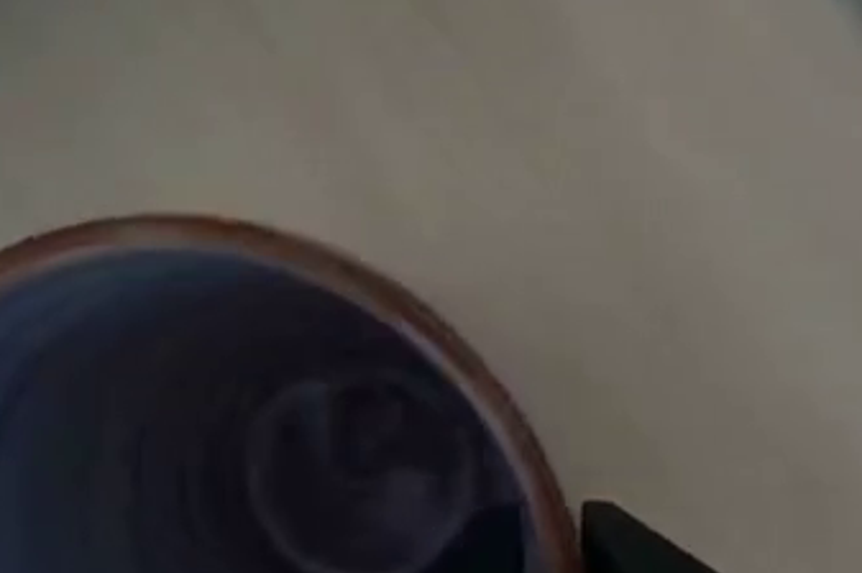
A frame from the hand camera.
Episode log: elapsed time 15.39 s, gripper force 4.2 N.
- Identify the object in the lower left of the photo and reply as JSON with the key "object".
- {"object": "cup or bowl"}
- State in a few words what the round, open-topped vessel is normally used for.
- Holding drinks or food
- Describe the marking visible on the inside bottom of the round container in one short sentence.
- There is a faint, paler ring on the dark inside bottom.
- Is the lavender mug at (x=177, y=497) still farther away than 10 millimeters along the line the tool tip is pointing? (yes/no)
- yes
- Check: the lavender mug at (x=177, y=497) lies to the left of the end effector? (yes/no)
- yes
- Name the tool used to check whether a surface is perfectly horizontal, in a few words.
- A spirit level
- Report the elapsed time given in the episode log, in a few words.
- 15.39 s
